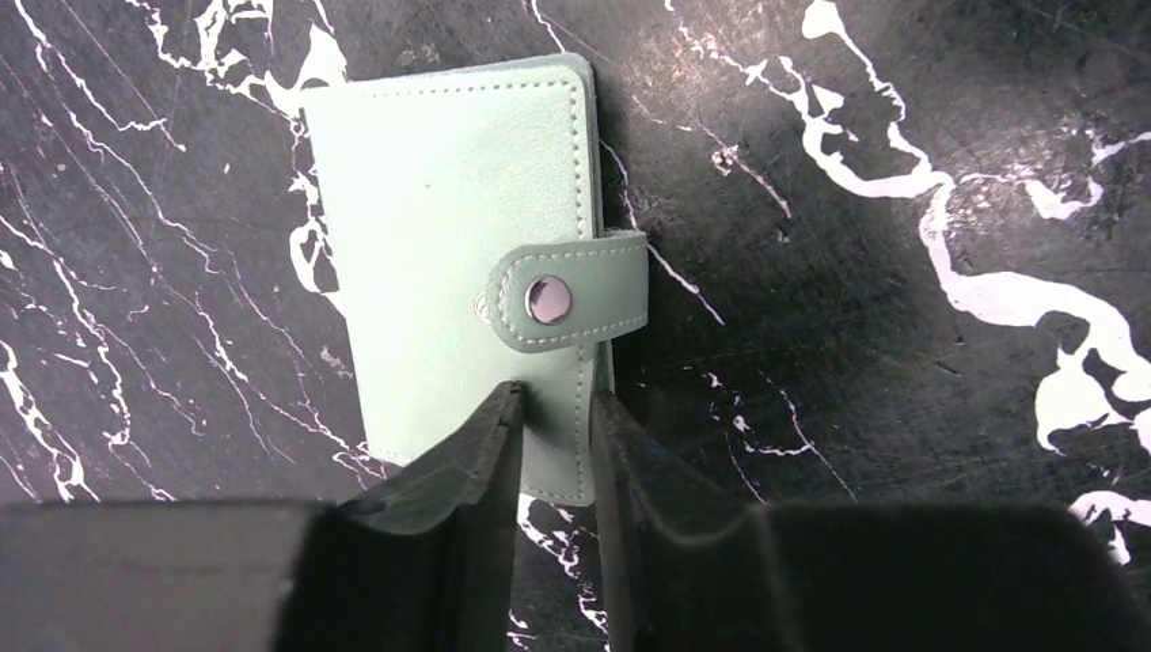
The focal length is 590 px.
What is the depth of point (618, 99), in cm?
13.5
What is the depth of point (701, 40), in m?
0.125
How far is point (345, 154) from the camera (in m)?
0.143
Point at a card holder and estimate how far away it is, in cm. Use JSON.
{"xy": [493, 291], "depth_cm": 11.4}
